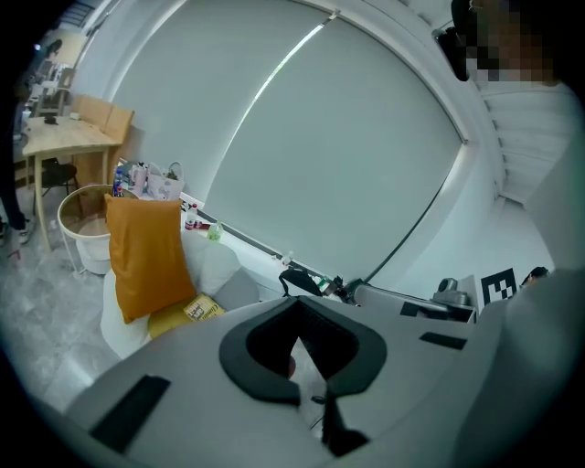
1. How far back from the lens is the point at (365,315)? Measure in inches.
The camera is 2.9 in from the point at (365,315).
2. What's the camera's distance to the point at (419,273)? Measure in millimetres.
Around 966 mm.
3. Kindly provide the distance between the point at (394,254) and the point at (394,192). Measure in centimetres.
approx 66.1 cm
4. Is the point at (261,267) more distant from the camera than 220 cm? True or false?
false
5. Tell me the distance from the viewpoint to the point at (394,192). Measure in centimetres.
Roughly 100.4 cm.
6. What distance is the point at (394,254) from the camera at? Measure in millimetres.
1262 mm or so.
